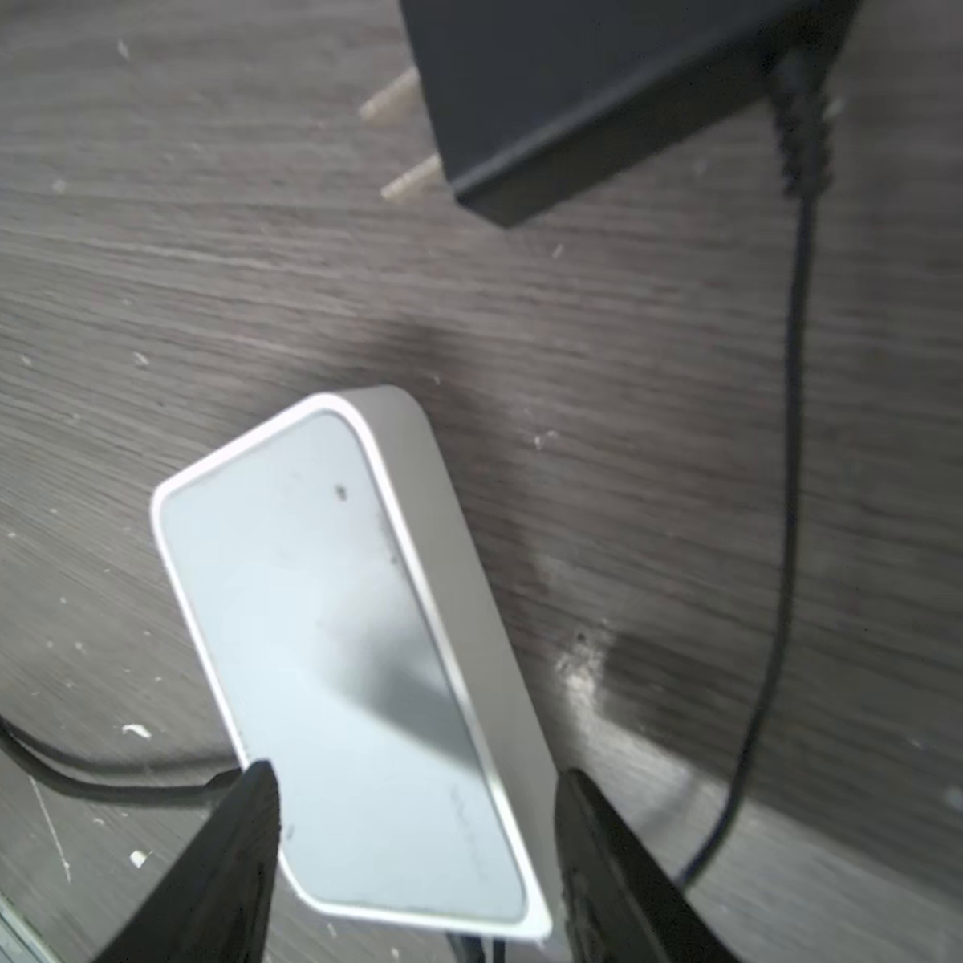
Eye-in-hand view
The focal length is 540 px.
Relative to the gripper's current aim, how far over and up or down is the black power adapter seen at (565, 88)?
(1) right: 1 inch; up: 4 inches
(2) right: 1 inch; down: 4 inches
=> 1
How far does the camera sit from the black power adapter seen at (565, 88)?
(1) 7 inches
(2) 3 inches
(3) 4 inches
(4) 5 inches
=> 2
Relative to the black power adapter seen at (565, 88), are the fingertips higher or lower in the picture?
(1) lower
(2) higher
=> 1
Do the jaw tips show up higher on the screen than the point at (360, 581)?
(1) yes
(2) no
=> 2
